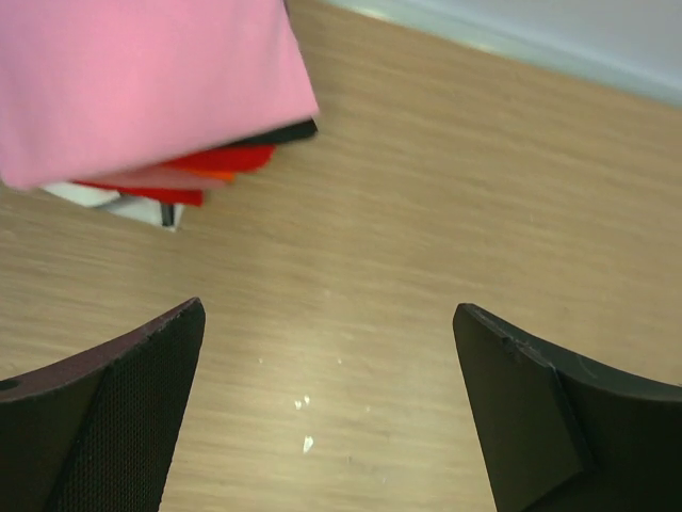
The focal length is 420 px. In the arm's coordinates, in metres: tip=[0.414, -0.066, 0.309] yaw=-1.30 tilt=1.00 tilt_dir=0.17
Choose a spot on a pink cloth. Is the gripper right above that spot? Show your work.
Pink cloth: at (114, 85)
Spot straight below the gripper: (288, 308)
Error right in the picture ~ -0.126 m
Error up in the picture ~ 0.147 m
Picture right, in the arm's axes = (cos(yaw), sin(yaw)) = (cos(-1.30), sin(-1.30)) = (0.267, -0.964)
Picture up, in the arm's axes = (-sin(yaw), cos(yaw)) = (0.964, 0.267)
Move = error right * picture right + error up * picture up = -0.126 * (0.267, -0.964) + 0.147 * (0.964, 0.267) = (0.108, 0.161) m
Target = tip + move = (0.414, -0.066) + (0.108, 0.161) = (0.522, 0.095) m
Length of the move = sqrt(0.108**2 + 0.161**2) = 0.194 m
Lined up (within 0.02 m)? 0.194 >= 0.02, so no
